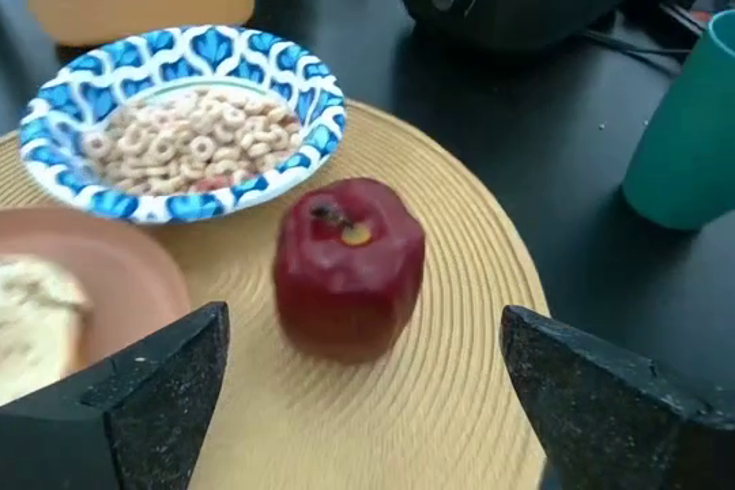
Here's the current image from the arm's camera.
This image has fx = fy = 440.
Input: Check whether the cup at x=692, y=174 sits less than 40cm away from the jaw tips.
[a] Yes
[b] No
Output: a
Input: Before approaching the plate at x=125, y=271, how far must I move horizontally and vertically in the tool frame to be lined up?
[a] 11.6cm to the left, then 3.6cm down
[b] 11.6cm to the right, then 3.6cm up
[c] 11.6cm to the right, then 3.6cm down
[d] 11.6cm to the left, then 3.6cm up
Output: a
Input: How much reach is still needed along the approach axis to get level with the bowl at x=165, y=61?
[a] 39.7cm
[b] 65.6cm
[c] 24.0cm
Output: c
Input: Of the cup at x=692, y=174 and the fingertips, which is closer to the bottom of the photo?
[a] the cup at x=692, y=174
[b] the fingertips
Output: b
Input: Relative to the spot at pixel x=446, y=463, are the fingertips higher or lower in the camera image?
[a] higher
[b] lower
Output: a
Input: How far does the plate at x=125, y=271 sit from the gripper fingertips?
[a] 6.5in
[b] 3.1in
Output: a
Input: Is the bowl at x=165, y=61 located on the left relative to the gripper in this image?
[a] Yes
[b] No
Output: a
